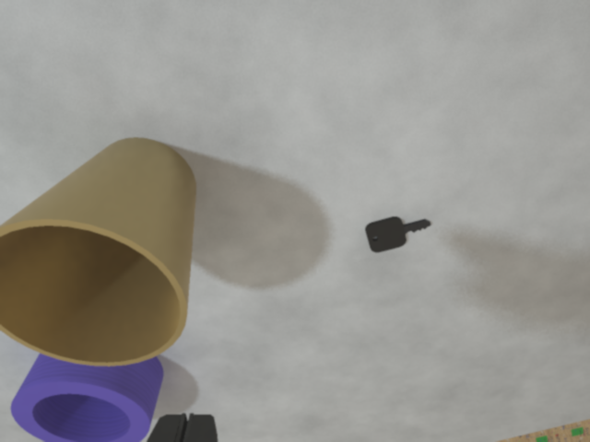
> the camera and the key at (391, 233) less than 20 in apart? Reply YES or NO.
YES
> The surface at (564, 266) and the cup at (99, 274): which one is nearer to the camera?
cup at (99, 274)
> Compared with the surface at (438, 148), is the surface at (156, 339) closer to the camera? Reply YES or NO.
YES
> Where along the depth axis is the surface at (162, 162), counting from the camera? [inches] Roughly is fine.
9
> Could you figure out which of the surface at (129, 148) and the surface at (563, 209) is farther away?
surface at (563, 209)
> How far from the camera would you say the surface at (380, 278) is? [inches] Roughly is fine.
12
